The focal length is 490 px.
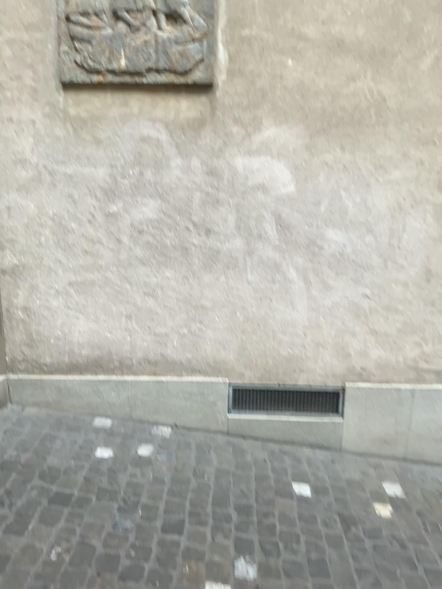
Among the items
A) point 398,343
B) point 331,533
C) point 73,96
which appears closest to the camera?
point 331,533

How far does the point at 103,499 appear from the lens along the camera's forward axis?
7.52 ft

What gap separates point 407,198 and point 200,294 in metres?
1.22

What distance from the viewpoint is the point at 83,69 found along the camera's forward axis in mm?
2467

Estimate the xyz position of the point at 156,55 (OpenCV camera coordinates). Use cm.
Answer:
(-31, -115, 242)

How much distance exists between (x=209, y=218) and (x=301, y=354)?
0.92 metres

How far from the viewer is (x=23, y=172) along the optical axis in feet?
8.56

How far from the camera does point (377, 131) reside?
2.49 metres

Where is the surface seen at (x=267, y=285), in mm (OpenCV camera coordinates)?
(259, -15, 2688)

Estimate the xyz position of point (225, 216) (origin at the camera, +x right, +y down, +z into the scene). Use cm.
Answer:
(3, -39, 262)

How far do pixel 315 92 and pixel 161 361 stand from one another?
1671 millimetres

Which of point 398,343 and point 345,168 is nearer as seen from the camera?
point 345,168

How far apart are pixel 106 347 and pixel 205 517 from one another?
1074 millimetres

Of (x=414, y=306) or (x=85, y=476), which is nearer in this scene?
(x=85, y=476)

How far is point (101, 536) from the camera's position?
81.4 inches

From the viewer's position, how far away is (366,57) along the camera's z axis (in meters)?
2.43

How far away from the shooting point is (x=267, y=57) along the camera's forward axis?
244cm

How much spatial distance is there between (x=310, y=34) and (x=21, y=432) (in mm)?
2584

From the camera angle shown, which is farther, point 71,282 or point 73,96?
point 71,282

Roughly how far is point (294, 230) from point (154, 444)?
1.44m

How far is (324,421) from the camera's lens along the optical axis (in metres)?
2.84

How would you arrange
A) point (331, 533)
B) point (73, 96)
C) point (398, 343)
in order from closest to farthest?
1. point (331, 533)
2. point (73, 96)
3. point (398, 343)

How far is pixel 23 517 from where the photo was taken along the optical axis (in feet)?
6.91
